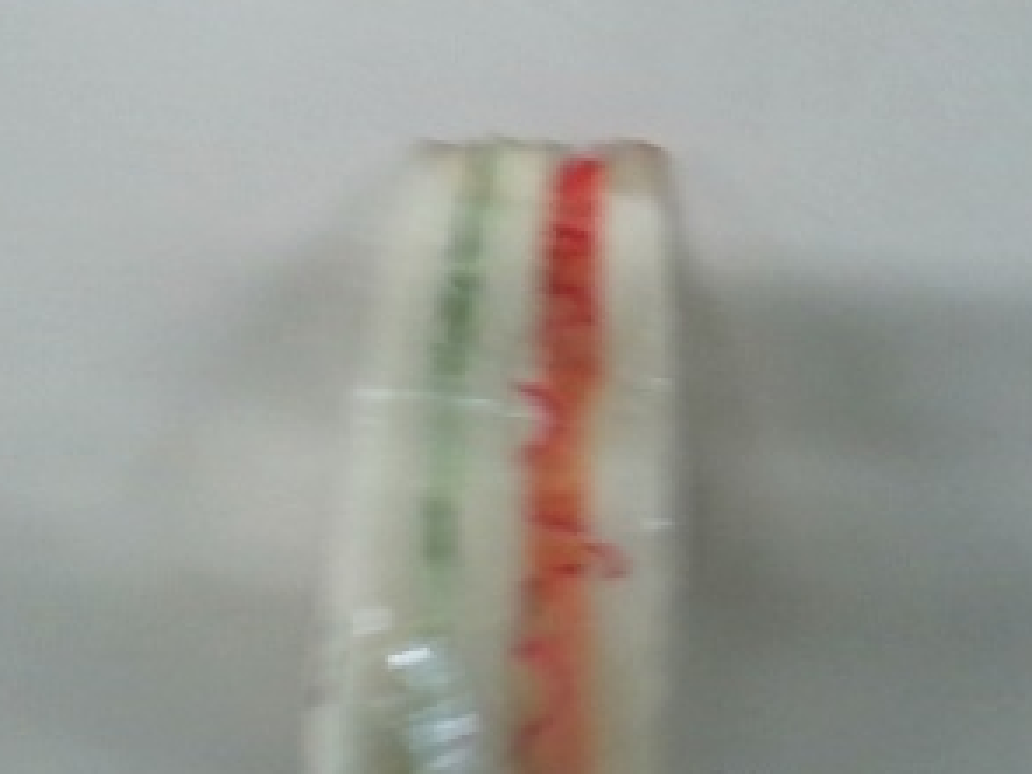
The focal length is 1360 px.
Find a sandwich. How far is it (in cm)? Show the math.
Location: (495, 555)
Endpoints: (326, 551), (675, 570)
Span in the image = √((675 - 326)² + (570 - 551)²) = 350 px
Real span ≈ 5.4 cm
Distance from the camera = focal length × real span / span in the image = 1360 × 5.4 / 350 = 21.0 cm
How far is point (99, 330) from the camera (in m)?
0.278
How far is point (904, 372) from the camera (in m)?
0.268
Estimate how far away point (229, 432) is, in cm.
28.2
